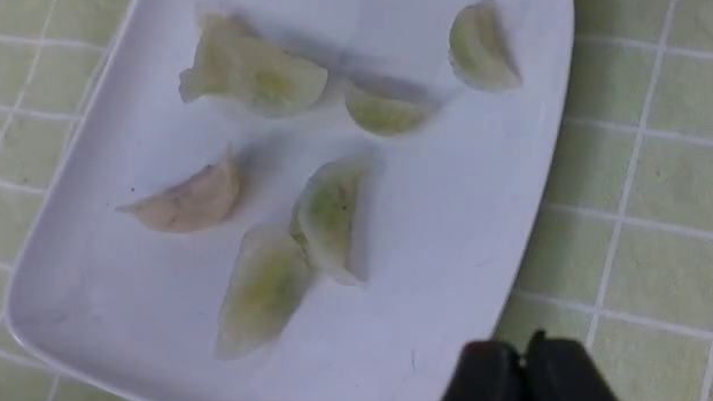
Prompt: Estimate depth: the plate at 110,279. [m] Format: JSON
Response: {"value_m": 0.507}

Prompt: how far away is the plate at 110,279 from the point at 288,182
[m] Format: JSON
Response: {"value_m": 0.097}

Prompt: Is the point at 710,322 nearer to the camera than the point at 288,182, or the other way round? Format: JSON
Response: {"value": "point at 710,322"}

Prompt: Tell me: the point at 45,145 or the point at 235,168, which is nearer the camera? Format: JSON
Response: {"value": "point at 235,168"}

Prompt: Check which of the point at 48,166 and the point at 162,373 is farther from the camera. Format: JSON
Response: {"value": "point at 48,166"}

